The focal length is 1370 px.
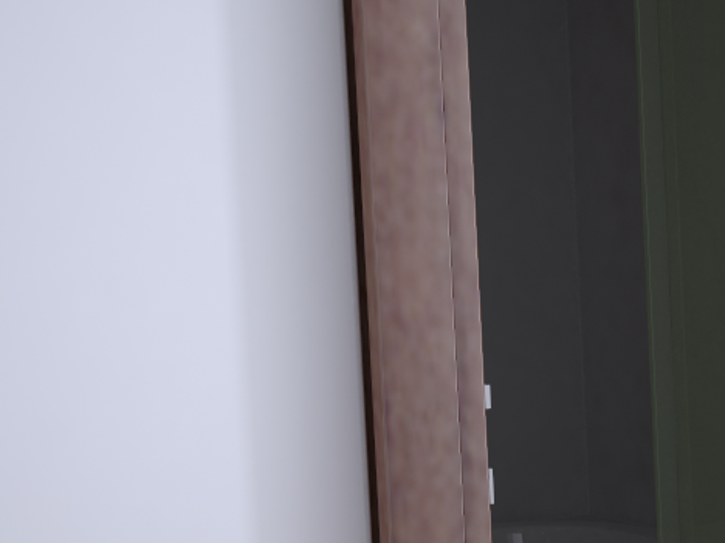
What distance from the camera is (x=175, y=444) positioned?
919 millimetres

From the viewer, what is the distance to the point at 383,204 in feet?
3.04

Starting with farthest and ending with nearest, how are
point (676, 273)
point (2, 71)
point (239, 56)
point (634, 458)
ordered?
point (634, 458) → point (676, 273) → point (239, 56) → point (2, 71)

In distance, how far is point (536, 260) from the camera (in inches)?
161

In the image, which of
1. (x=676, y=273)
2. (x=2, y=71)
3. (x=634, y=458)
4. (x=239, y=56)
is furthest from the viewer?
(x=634, y=458)

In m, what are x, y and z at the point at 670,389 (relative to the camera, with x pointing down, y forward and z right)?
(0.18, 2.12, 0.48)

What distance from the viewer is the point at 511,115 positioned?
4.08 metres

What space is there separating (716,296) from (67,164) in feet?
4.33

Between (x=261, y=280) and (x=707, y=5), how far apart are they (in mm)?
1269

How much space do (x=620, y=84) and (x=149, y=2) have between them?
3142mm

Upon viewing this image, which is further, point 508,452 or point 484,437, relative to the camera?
point 508,452

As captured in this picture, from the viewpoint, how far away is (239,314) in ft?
3.08

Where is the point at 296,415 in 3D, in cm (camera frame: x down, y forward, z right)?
(10, 95, -4)

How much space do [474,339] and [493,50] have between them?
3.20m

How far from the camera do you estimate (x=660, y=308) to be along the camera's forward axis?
6.93 ft

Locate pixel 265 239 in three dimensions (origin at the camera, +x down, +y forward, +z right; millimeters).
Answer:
(-22, 950, -65)

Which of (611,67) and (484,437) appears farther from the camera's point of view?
(611,67)

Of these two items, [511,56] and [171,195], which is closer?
[171,195]

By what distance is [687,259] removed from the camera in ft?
6.79

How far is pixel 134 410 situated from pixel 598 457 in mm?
3327

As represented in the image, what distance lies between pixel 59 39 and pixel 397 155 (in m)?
0.23

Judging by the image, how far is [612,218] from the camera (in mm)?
3978

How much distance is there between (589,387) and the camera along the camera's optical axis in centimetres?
412
